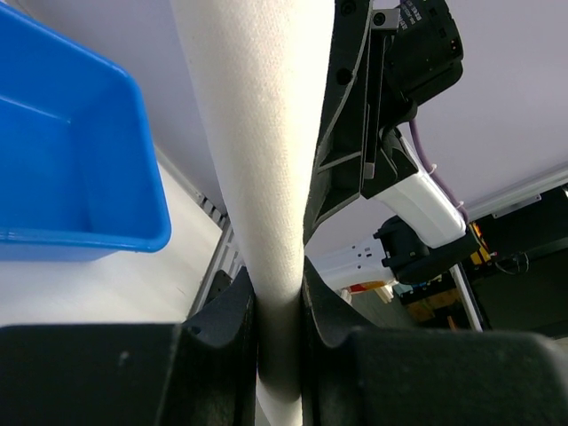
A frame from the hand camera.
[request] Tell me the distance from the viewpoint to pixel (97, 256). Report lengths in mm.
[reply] 472 mm
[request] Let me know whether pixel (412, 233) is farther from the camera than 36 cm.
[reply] yes
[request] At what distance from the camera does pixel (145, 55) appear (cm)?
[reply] 68.5 cm
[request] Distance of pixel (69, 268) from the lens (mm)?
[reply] 467 mm
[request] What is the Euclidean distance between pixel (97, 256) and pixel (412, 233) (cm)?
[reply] 43.7 cm
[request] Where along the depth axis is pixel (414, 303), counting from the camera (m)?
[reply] 3.874 m
